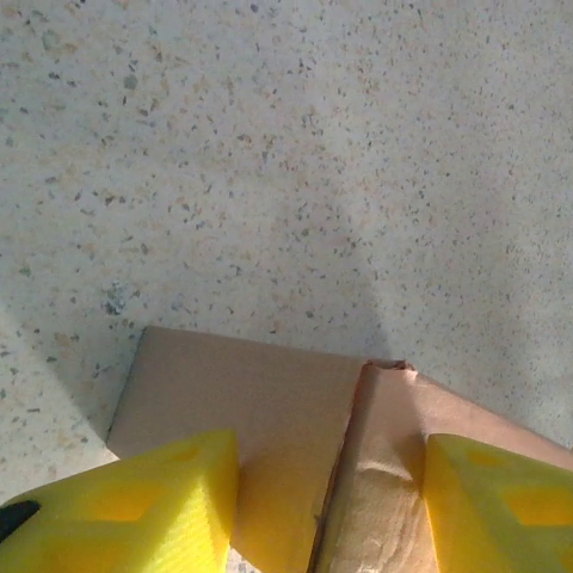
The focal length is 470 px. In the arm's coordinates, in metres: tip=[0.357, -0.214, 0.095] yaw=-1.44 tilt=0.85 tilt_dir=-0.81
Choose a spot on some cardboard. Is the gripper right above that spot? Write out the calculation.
Cardboard: at (332, 426)
Going straight down, the gripper lands at: (329, 456)
Error right in the picture ≈ -0.006 m
Error up in the picture ≈ 0.010 m
Picture right, in the arm's axes = (cos(yaw), sin(yaw)) = (cos(-1.44), sin(-1.44)) = (0.130, -0.991)
Picture up, in the arm's axes = (-sin(yaw), cos(yaw)) = (0.991, 0.130)
Move = error right * picture right + error up * picture up = -0.006 * (0.130, -0.991) + 0.010 * (0.991, 0.130) = (0.009, 0.007) m
Target = tip + move = (0.357, -0.214) + (0.009, 0.007) = (0.366, -0.207) m
Length of the move = sqrt(0.009^2 + 0.007^2) = 0.011 m
Lined up (within 0.02 m)? 0.011 < 0.02, so yes
